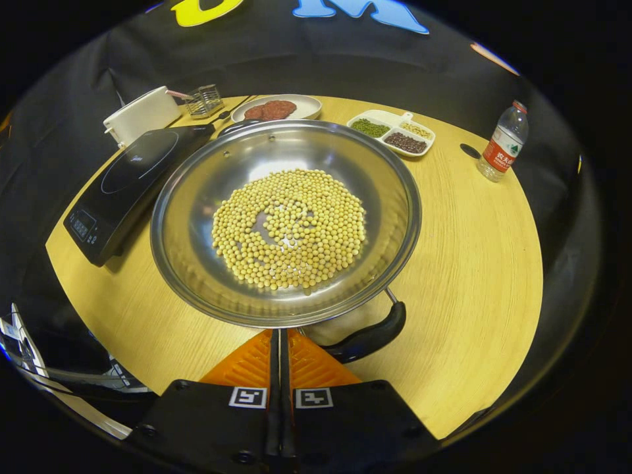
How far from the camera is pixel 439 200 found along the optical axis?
0.28 meters

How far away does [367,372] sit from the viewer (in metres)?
0.16

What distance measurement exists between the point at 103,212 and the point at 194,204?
205mm

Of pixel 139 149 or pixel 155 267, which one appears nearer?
pixel 155 267

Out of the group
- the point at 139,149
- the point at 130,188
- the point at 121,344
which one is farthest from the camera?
the point at 139,149

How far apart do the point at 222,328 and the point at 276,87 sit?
0.72m

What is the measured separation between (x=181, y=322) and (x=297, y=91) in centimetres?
70.8

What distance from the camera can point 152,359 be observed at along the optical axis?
0.15m

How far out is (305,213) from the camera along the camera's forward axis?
0.743 ft

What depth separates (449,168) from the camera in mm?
317

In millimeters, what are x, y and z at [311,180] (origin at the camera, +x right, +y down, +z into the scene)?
(-4, -76, 245)

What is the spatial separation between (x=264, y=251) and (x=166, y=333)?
16.7cm

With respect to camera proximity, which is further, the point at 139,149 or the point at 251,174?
the point at 139,149

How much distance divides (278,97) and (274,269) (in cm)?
51.6

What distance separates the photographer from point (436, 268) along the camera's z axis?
22.1cm

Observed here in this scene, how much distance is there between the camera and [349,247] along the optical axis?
0.672 feet

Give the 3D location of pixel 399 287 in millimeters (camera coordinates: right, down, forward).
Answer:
(92, 60, 212)

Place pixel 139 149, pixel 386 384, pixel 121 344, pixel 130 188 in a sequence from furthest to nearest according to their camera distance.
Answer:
pixel 139 149
pixel 130 188
pixel 121 344
pixel 386 384

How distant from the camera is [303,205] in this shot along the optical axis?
231 mm

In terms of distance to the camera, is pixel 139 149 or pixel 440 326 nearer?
pixel 440 326

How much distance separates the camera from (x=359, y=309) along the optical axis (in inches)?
7.94

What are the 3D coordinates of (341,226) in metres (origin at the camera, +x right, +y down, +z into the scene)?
(0.026, -0.012, 0.216)

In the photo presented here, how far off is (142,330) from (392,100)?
30.37 inches
